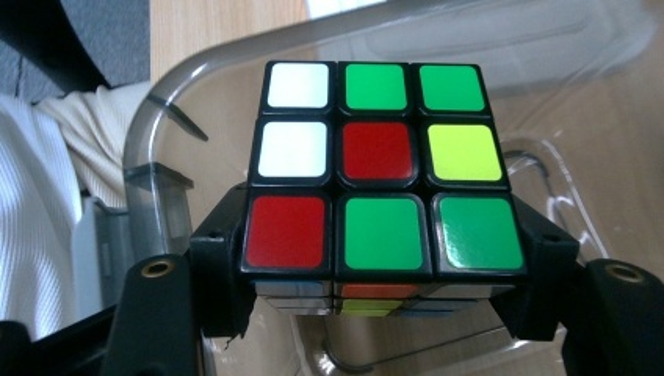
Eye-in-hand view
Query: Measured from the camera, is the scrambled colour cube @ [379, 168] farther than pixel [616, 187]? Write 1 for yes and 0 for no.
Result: 0
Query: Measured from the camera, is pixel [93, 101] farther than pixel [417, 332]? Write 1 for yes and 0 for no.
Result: 1
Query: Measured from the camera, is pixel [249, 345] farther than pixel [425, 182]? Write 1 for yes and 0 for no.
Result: 1
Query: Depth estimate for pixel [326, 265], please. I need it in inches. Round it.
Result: 3 inches
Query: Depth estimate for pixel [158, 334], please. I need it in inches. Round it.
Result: 2 inches
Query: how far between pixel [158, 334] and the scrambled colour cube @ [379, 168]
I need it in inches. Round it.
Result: 2 inches
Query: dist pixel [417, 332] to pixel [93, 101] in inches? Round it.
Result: 13 inches
